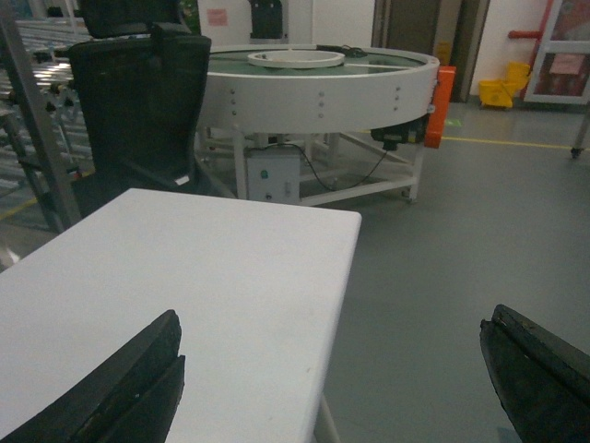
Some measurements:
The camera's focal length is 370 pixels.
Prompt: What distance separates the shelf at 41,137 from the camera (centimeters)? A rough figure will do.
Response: 100 cm

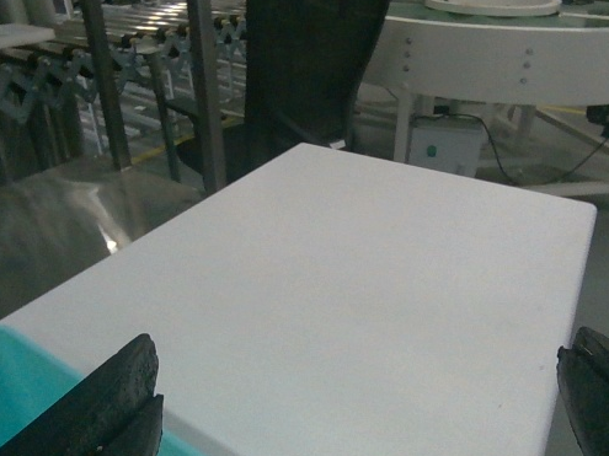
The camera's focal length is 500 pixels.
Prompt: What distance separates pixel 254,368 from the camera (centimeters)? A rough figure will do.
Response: 44 cm

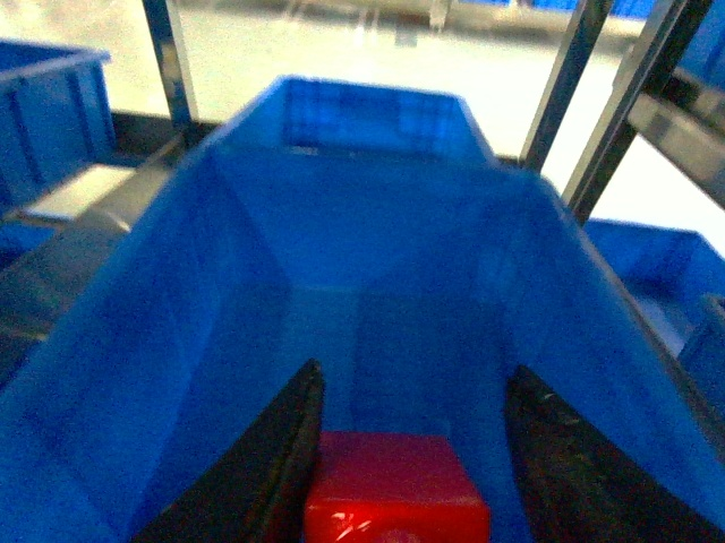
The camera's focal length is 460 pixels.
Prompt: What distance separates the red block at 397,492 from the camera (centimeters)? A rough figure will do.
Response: 8 cm

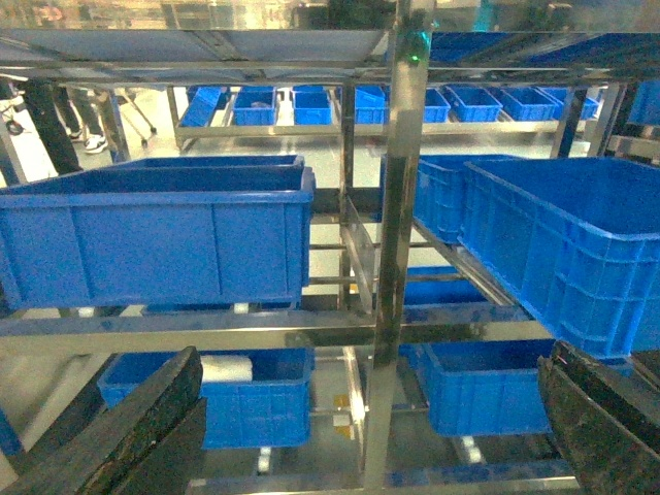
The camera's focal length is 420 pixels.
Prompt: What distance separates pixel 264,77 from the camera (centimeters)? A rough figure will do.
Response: 85 cm

